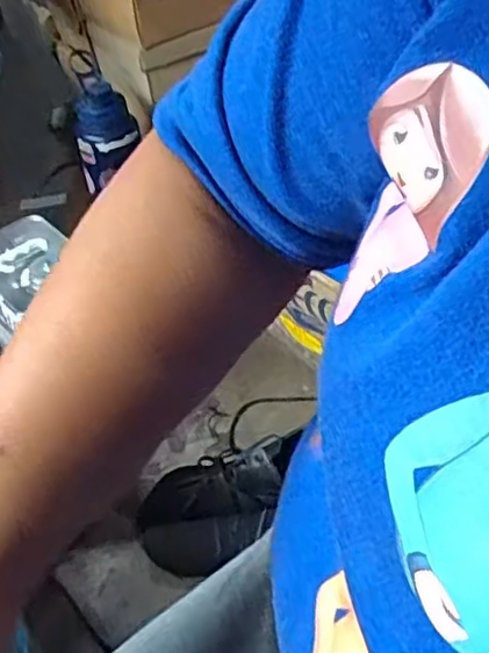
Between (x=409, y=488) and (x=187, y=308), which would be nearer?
(x=409, y=488)

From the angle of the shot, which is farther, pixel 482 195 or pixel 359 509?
pixel 359 509

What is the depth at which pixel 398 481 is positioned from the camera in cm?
16.9

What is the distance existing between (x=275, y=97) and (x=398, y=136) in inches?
2.62

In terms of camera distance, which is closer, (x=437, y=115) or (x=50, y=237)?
(x=437, y=115)

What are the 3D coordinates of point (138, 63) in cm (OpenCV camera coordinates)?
(-15.1, -37.8, 103.0)

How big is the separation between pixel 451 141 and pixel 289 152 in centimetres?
8.1

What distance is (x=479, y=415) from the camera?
15.4cm

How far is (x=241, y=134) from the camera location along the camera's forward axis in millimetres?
256

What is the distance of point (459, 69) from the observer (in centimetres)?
17.2

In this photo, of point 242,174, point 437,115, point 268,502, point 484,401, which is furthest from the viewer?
point 268,502

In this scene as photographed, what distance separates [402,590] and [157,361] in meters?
0.139

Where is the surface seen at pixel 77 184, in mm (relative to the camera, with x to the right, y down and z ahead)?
(-296, -255, 1297)

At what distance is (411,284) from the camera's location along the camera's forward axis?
0.589 ft

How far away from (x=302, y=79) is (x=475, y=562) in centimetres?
15.0

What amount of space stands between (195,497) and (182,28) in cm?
65.8

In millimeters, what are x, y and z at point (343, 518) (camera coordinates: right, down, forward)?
(27, 53, 200)

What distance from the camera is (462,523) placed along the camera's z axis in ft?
0.515

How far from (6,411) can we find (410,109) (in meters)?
0.170

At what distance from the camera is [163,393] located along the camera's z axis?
28.9 centimetres

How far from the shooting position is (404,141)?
180 mm

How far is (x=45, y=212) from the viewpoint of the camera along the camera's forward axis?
4.248 feet

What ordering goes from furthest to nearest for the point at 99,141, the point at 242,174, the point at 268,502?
the point at 99,141 > the point at 268,502 > the point at 242,174
